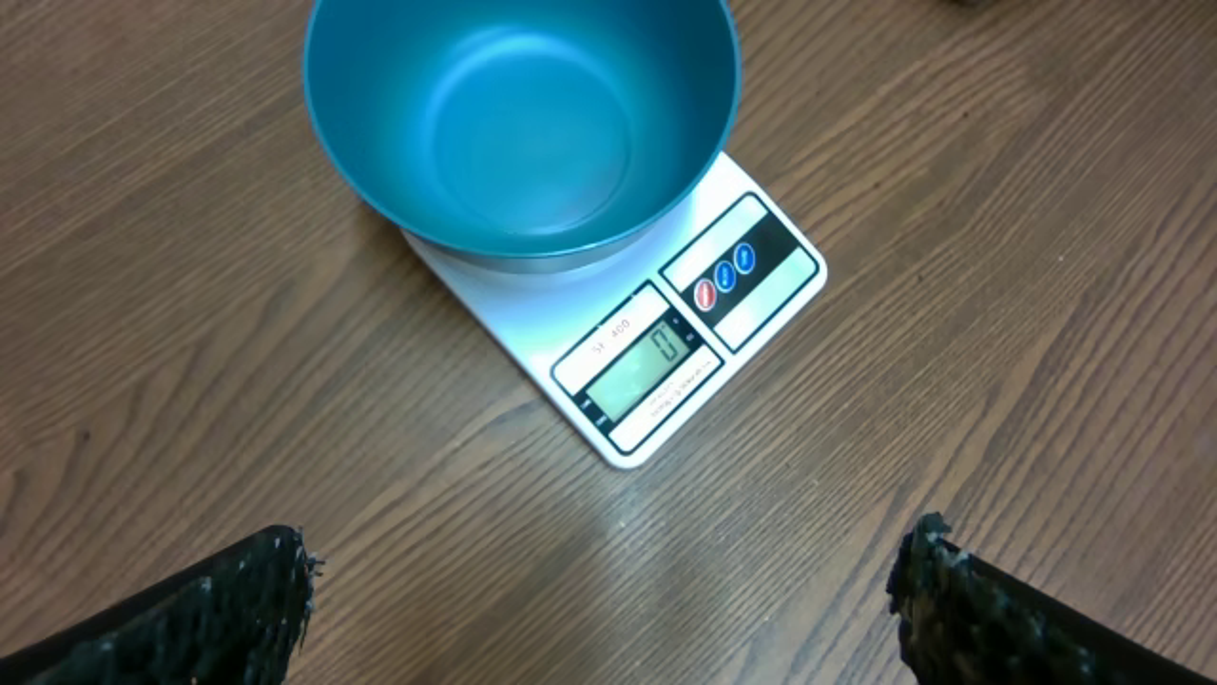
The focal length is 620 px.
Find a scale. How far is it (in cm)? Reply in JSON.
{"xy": [632, 332], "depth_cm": 29.7}
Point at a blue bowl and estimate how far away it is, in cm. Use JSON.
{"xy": [521, 117], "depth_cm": 29.7}
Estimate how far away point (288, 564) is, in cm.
9.1
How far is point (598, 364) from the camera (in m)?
0.293
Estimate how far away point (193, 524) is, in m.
0.282
